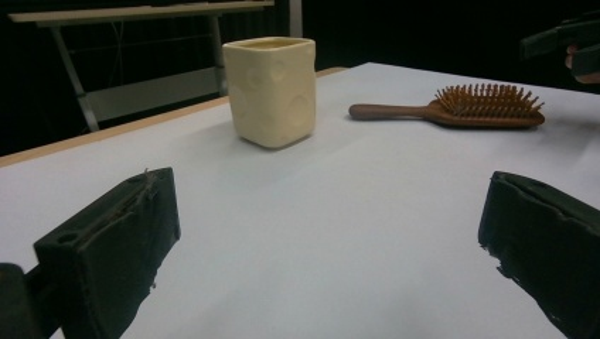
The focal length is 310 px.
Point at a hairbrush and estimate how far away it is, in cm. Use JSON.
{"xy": [481, 105], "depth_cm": 38.8}
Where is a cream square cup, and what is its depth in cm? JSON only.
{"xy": [269, 62], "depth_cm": 29.8}
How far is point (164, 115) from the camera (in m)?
0.522
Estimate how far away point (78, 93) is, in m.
1.417
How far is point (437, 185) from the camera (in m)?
0.281
